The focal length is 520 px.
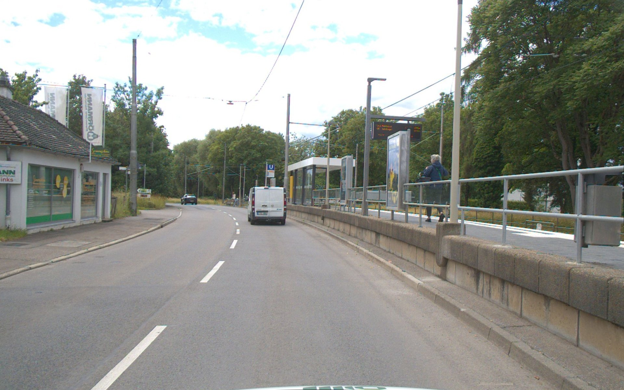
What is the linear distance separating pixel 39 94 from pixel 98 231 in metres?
9.26

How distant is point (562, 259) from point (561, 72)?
81.2 ft

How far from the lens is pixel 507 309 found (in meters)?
6.57

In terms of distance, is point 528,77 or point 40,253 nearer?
point 40,253

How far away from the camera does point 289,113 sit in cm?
4337

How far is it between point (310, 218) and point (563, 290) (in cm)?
2530

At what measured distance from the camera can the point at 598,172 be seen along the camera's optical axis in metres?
4.95

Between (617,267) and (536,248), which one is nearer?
(617,267)

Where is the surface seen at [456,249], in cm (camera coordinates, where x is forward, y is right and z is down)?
(832, 220, 87)

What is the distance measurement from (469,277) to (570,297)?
2.95 metres

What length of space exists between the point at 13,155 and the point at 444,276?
1321 cm

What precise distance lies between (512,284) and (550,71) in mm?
23623

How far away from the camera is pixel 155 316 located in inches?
266

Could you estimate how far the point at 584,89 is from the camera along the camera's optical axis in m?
24.3

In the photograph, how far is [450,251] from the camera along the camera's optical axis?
28.2ft

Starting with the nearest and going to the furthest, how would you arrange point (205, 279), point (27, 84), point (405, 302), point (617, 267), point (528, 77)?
point (617, 267), point (405, 302), point (205, 279), point (27, 84), point (528, 77)

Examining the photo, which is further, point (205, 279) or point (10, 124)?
point (10, 124)

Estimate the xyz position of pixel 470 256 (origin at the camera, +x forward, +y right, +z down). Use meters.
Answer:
(7.74, 2.27, 0.91)

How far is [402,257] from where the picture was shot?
12214 millimetres

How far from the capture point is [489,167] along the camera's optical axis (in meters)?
42.0

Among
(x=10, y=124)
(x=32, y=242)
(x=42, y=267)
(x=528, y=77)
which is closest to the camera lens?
(x=42, y=267)

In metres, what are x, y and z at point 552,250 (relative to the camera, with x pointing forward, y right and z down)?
(6.58, 2.96, 0.70)

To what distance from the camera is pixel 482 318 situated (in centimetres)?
616
